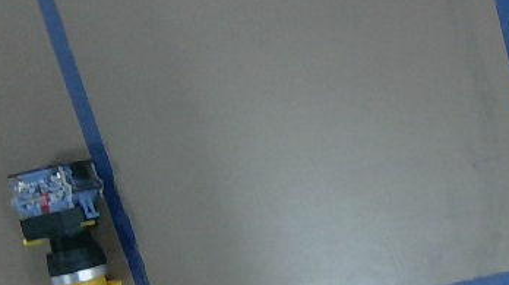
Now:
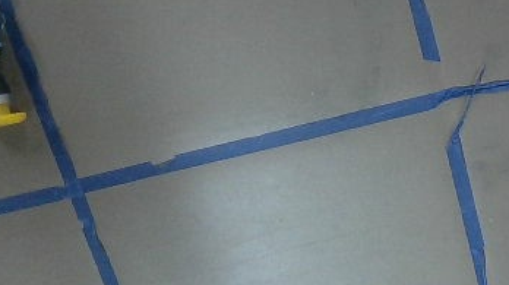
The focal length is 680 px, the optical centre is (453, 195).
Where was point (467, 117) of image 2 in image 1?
out of view
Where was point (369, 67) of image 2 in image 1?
[488, 233]
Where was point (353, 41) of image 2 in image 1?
[471, 205]
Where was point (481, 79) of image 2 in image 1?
out of view
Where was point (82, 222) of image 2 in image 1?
out of view
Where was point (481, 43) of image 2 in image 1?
out of view
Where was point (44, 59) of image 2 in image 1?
[141, 223]
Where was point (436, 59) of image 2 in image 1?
out of view
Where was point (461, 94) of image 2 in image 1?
out of view
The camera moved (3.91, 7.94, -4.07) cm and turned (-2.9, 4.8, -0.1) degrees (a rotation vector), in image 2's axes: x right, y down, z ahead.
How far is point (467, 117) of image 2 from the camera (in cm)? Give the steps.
Match in image 1: out of view, so can't triangulate
Depth ~ 42.1 cm
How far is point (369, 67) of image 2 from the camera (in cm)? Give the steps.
Match in image 1: (488, 233)
Lens distortion: small
With the camera's turn undone = (488, 233) rotated by (2.9, -4.8, 0.1) degrees = (431, 199)
Parallax in y = 199 - 67 = 132 px
Pixels from centre = 199 - 195 = 4 px
Depth = (focal length * move down - pixels from centre * move ahead) / parallax = (680 * 7.94 - 4 * (-4.07)) / 132 = (5399.2 - (-16.28)) / 132 = 5415.48 / 132 = 41.0 cm
